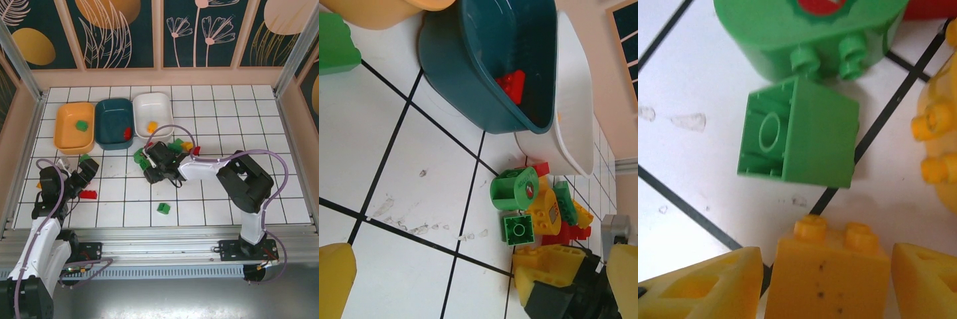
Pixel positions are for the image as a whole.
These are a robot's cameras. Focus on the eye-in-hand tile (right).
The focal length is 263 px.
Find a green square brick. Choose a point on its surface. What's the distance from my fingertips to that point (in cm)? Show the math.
Where the fingertips would meet: at (825, 259), depth ≈ 9.3 cm
Green square brick: at (797, 136), depth ≈ 7.6 cm
Ahead = object depth - fingertip depth = 7.6 - 9.3 = -1.7 cm
Right of the fingertips ≈ -0.9 cm
Down from the fingertips ≈ -4.2 cm
Straight-line distance = √(ahead² + right² + down²) = √((-1.7)² + (-0.9)² + (-4.2)²) = 4.6 cm
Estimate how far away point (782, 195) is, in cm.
10.6
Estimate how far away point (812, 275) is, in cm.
7.5
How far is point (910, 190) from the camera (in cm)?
10.2
